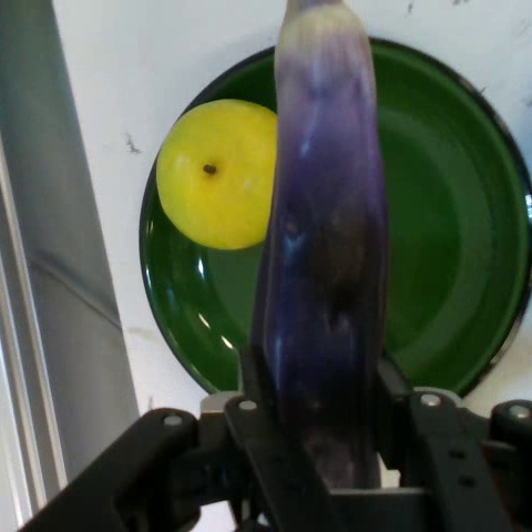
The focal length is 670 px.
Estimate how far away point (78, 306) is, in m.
0.729
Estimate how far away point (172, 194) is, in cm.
37.0
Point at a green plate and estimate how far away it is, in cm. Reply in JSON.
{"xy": [457, 223], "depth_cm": 36.2}
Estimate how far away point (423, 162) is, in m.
0.366
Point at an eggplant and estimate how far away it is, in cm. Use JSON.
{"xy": [324, 244], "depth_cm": 15.6}
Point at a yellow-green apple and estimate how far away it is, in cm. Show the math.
Location: (220, 172)
Edge pixels: (206, 246), (222, 100)
Size in pixels = √((222 - 206)² + (246 - 100)²) = 147 px
Actual size ≈ 8.0 cm
Distance = focal length · actual size / size in pixels = 670 · 8.0 / 147 = 36.5 cm
